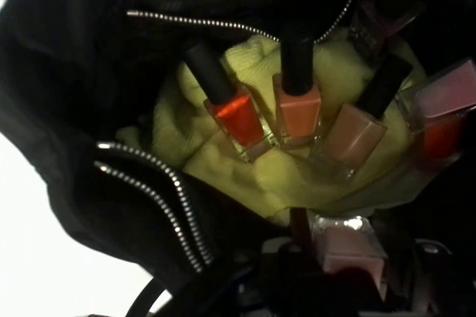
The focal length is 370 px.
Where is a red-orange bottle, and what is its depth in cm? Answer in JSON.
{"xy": [230, 105], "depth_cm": 20.8}
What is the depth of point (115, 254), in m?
0.13
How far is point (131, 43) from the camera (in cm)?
17.1
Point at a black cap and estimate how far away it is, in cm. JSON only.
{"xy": [199, 56], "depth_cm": 19.1}
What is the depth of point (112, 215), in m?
0.13
